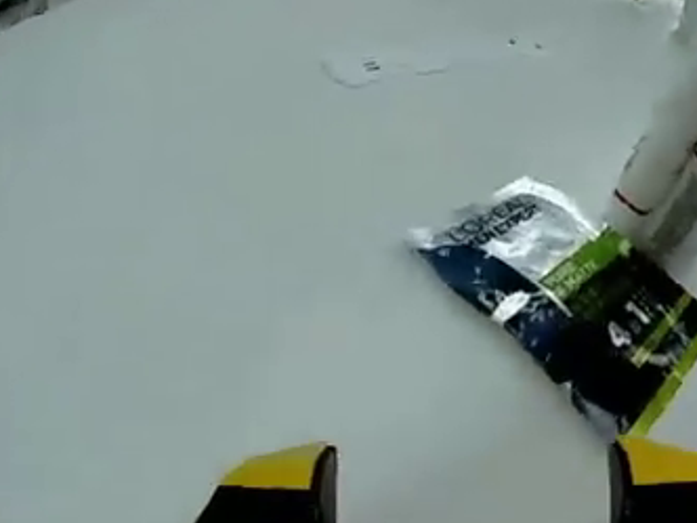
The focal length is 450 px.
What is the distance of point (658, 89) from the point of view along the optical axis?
0.413 m

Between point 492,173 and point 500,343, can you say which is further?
point 492,173

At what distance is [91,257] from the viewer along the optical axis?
0.216 m

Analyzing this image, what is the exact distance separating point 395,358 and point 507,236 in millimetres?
97

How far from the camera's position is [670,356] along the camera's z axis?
6.98 inches

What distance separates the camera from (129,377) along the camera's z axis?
0.174 meters

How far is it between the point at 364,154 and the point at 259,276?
0.367 feet

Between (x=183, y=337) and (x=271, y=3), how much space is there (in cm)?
45.7

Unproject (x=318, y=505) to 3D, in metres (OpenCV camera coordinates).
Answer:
(-0.009, 0.050, 0.084)

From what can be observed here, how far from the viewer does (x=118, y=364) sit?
0.178 metres

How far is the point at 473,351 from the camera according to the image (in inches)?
7.38

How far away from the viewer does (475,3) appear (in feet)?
1.775

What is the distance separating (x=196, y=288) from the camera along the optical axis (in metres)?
0.206

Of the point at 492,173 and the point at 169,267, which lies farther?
the point at 492,173

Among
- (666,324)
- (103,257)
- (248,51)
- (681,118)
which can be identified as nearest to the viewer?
(681,118)

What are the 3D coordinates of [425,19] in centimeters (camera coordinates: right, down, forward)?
(7.6, -28.3, 46.2)

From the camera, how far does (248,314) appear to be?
198 mm

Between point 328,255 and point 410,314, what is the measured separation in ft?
0.168

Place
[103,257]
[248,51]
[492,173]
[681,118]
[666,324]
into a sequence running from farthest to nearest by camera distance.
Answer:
[248,51] > [492,173] > [103,257] > [666,324] > [681,118]

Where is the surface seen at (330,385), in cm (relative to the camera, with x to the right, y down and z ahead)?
(-0.9, 5.0, 17.7)

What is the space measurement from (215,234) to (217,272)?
2.6 centimetres

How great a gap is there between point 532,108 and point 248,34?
29.1 centimetres

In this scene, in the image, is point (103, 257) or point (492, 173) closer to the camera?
point (103, 257)
